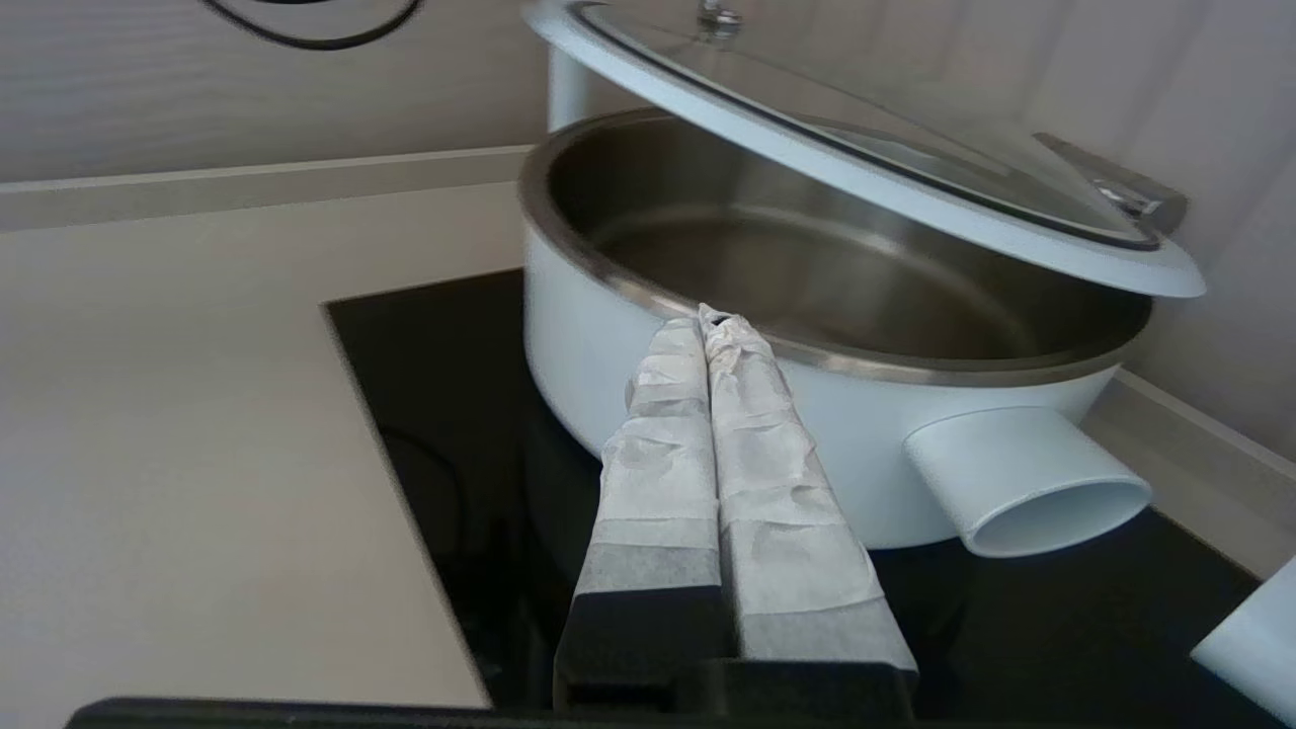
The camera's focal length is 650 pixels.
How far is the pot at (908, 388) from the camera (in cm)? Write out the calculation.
Physical span: about 26.0 cm
Edges: (527, 242), (1133, 474)
Span in pixels = sqrt((1133 - 527)^2 + (474 - 242)^2) = 649 px
Depth = focal length * physical span / span in pixels = 650 * 26.0 / 649 = 26.0 cm
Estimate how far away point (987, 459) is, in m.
0.227
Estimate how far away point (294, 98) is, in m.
0.544
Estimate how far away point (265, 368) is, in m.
0.360
